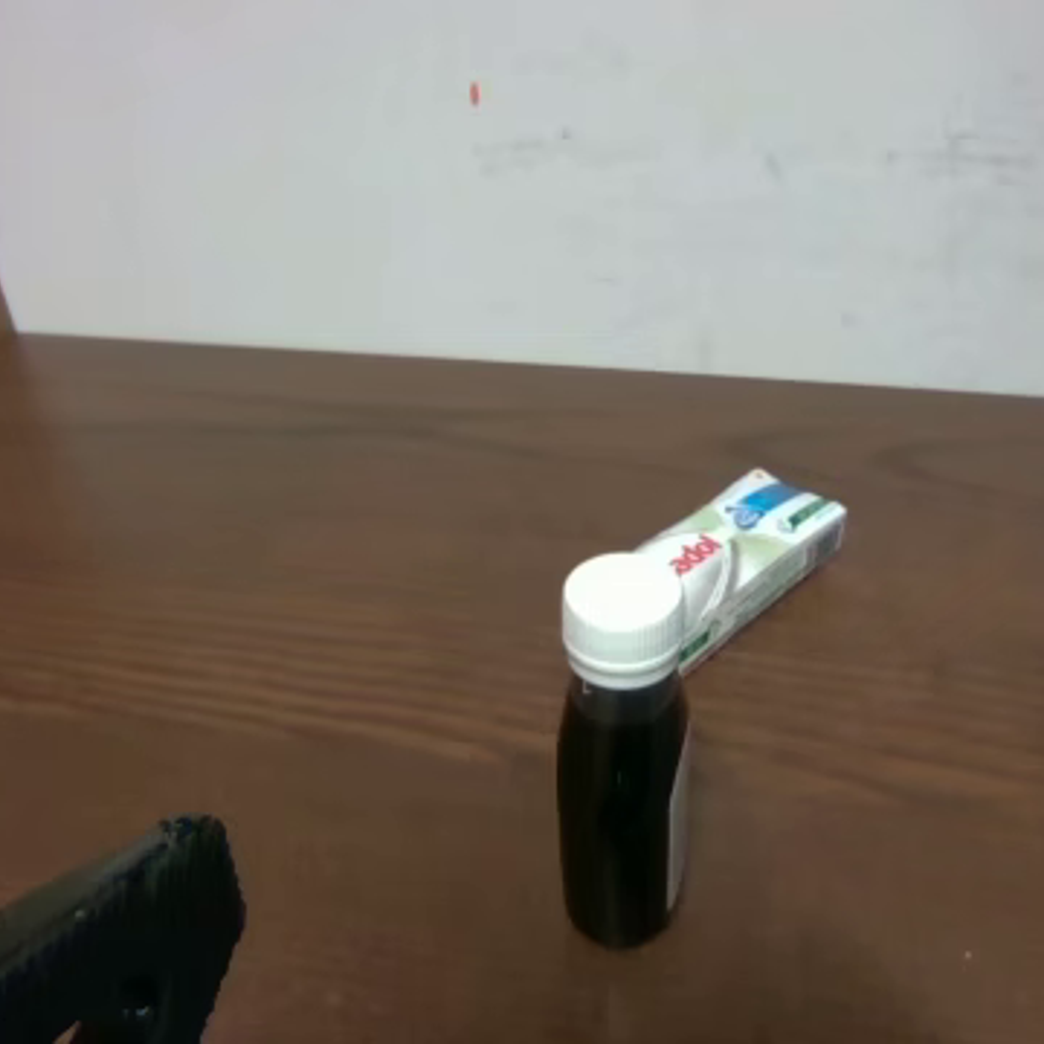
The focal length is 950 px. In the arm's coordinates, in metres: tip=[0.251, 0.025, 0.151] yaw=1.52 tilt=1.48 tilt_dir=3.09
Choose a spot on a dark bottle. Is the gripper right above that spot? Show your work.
Dark bottle: at (619, 784)
Spot straight below the gripper: below the picture
Error right in the picture ≈ -0.006 m
Error up in the picture ≈ 0.107 m
Picture right, in the arm's axes = (cos(yaw), sin(yaw)) = (cos(1.52), sin(1.52)) = (0.051, 0.999)
Picture up, in the arm's axes = (-sin(yaw), cos(yaw)) = (-0.999, 0.051)
Move = error right × picture right + error up × picture up = -0.006 × (0.051, 0.999) + 0.107 × (-0.999, 0.051) = (-0.107, -0.001) m
Target = tip + move = (0.251, 0.025) + (-0.107, -0.001) = (0.144, 0.024) m
Distance to move = √((-0.107)² + (-0.001)²) = 0.107 m
Lined up (within 0.02 m)? 0.107 ≥ 0.02, so no
